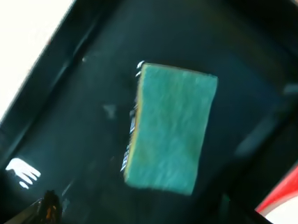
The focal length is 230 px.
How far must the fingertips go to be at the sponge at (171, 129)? Approx. 7.7 centimeters
